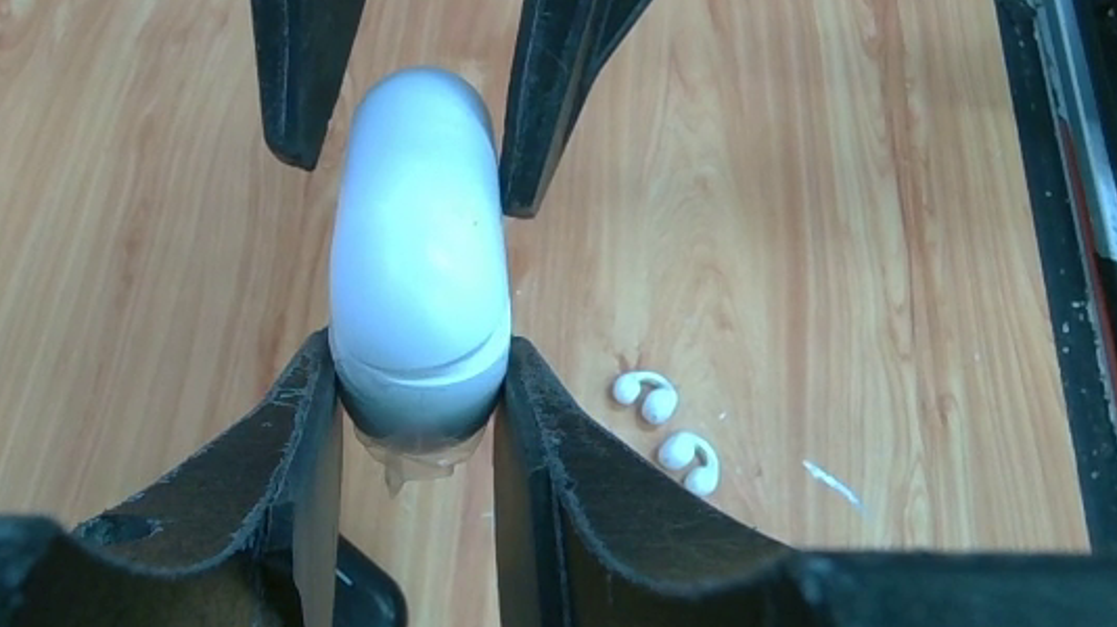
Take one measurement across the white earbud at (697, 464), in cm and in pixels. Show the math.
True size ≈ 2.8 cm
Endpoints: (669, 439), (718, 484)
Apparent size = √((718 − 669)² + (484 − 439)²) = 67 px
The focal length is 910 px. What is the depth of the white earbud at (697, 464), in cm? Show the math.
Distance from the camera = focal length × true size ÷ apparent size = 910 × 2.8 ÷ 67 = 38.0 cm
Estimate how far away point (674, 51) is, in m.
0.493
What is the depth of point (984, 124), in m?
0.482
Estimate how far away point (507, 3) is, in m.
0.503
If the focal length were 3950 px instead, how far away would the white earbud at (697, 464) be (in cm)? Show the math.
Distance from the camera = focal length × true size ÷ apparent size = 3950 × 2.8 ÷ 67 = 165.1 cm
